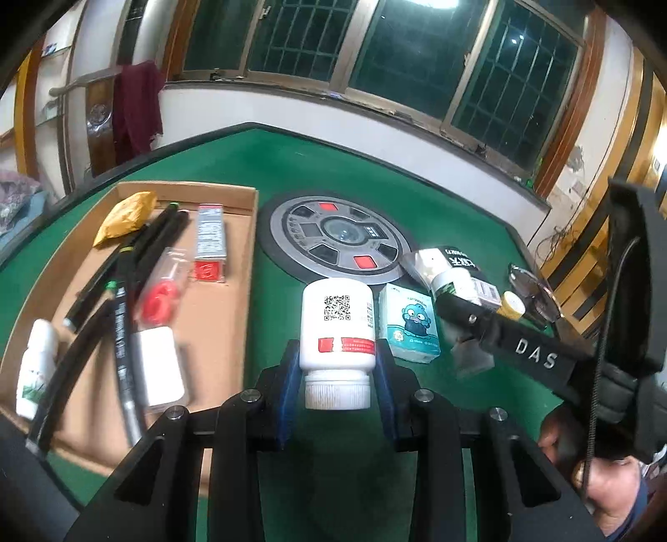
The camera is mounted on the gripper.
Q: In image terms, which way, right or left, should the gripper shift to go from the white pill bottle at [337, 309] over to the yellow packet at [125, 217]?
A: Left
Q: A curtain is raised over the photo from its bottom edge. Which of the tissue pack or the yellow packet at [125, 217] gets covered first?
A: The tissue pack
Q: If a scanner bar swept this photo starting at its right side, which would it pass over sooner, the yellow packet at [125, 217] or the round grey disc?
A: The round grey disc
